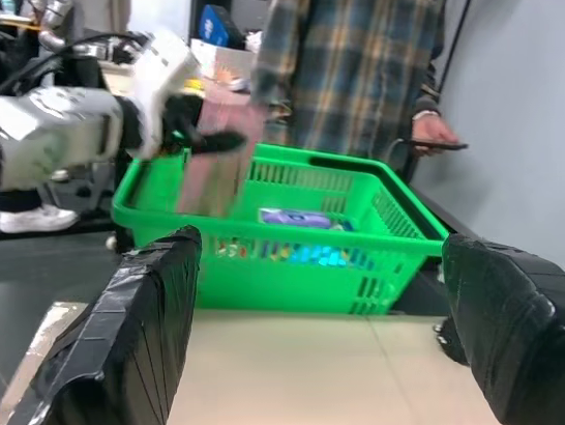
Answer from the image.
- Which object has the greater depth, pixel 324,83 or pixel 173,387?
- Pixel 324,83
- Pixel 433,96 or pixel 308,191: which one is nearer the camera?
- Pixel 308,191
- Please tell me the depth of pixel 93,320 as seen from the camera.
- 6.2 cm
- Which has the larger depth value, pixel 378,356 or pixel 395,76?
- Pixel 395,76
